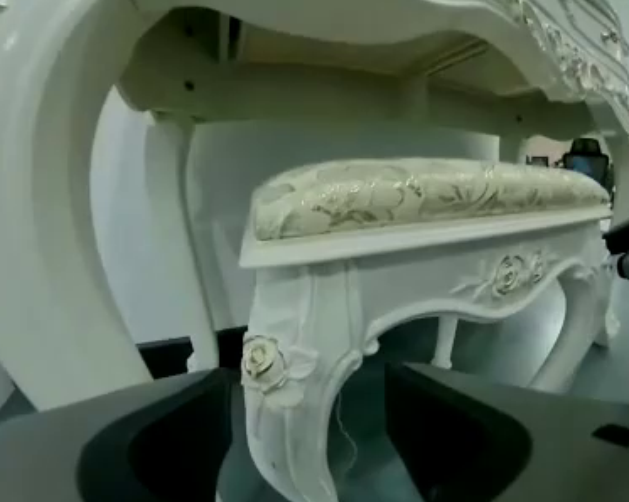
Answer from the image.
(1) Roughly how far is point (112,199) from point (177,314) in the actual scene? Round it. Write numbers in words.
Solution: eleven inches
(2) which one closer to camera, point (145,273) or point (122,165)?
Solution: point (122,165)
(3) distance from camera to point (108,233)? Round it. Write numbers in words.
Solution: eighteen inches
